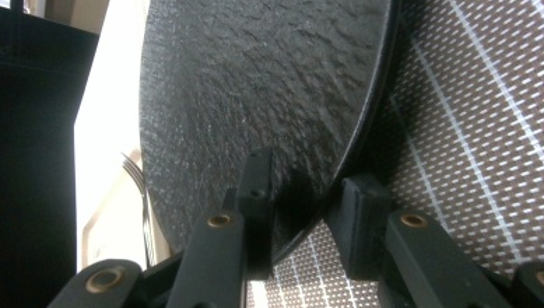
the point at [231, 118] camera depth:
14 cm.
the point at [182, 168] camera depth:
18 cm.
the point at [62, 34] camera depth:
117 cm.
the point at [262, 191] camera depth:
7 cm.
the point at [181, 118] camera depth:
19 cm.
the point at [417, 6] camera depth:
9 cm.
